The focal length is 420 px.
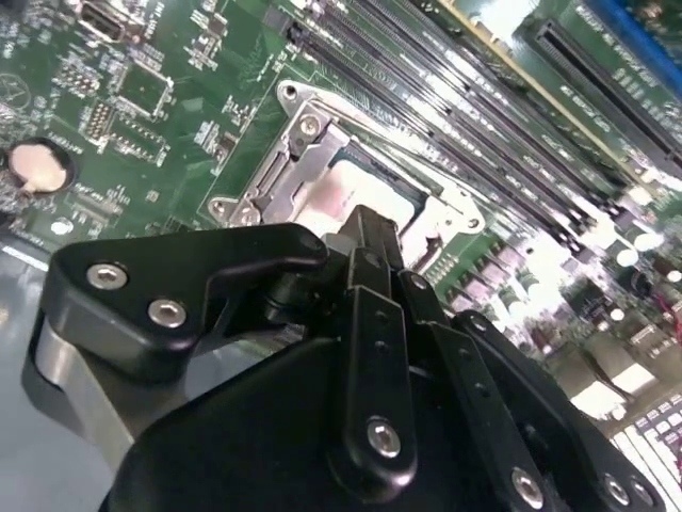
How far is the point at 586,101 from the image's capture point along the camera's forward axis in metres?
0.16

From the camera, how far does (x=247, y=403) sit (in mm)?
66

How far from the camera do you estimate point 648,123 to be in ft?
0.52

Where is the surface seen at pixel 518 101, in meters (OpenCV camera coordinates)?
(0.068, -0.058, 0.159)

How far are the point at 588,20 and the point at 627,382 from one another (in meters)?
0.16

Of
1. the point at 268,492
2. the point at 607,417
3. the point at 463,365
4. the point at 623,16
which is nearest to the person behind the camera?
the point at 268,492

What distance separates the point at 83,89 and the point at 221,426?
151mm

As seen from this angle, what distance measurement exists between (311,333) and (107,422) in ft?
0.18

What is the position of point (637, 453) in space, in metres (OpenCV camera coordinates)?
(0.138, 0.092, 0.192)

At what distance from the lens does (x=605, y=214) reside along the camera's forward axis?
0.17 metres

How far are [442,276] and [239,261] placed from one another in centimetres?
13.0

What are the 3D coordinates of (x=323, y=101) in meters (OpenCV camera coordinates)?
(-0.006, -0.057, 0.157)

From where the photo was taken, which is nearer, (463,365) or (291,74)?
(463,365)

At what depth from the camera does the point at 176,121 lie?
0.533ft

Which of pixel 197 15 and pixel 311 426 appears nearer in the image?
pixel 311 426

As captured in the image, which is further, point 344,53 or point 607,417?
point 607,417

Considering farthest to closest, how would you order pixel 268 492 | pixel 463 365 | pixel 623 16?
pixel 623 16 > pixel 463 365 > pixel 268 492

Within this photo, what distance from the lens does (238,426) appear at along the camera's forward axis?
6.2 centimetres

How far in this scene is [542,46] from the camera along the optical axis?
14.4 cm

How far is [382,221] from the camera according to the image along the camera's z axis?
0.506 feet

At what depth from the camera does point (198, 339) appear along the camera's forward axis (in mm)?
71

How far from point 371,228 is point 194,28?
0.308ft

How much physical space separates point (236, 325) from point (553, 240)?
154 millimetres
